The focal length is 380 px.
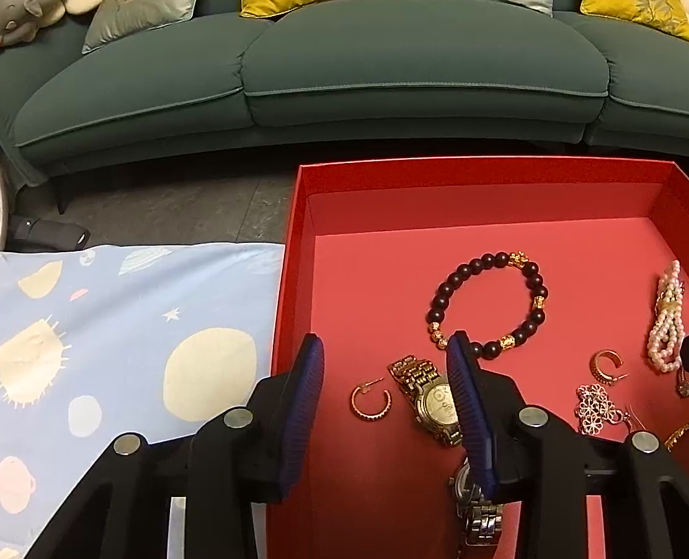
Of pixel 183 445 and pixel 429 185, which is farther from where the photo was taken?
pixel 429 185

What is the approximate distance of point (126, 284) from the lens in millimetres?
210

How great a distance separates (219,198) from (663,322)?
3.064 feet

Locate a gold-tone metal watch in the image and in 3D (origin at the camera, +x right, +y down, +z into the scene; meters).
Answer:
[430, 401], at (0.033, 0.048, 0.143)

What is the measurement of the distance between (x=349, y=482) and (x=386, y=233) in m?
0.137

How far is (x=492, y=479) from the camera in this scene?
6.5 centimetres

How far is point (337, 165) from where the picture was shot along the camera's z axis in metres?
0.193

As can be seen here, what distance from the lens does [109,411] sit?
16.1 centimetres

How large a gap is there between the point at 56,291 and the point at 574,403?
0.308m

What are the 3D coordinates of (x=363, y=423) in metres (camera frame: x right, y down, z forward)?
(0.007, 0.060, 0.152)

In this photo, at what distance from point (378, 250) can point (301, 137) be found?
58.0 centimetres

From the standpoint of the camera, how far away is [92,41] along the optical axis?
81.0 cm

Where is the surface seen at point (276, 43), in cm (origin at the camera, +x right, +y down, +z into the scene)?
(-13.7, -43.2, 60.9)

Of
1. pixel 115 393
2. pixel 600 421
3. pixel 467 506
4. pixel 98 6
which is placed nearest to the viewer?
pixel 467 506

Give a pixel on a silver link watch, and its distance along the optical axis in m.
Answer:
(474, 509), 0.107 m

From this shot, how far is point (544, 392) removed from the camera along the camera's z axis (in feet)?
0.490

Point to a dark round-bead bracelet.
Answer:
(486,305)

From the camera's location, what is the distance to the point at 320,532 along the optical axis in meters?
0.124

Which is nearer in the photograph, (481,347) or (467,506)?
(467,506)

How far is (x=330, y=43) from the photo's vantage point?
0.588 meters

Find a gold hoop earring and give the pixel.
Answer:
(368, 399)

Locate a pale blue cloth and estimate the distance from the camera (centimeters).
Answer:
(74, 341), 18.6 centimeters
